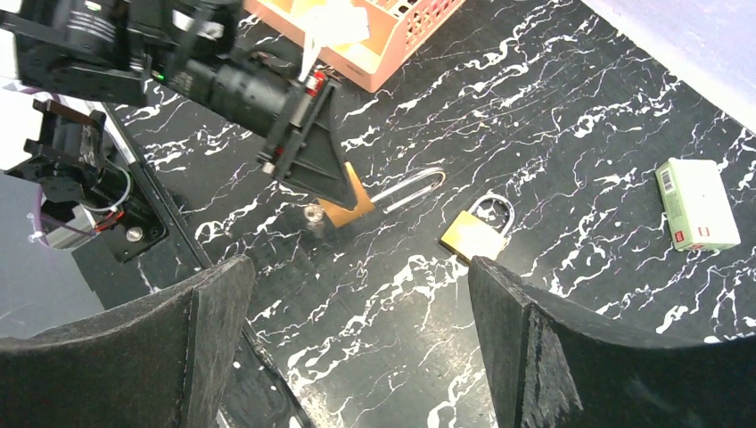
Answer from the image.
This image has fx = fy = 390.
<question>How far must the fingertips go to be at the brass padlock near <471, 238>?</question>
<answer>0.350 metres</answer>
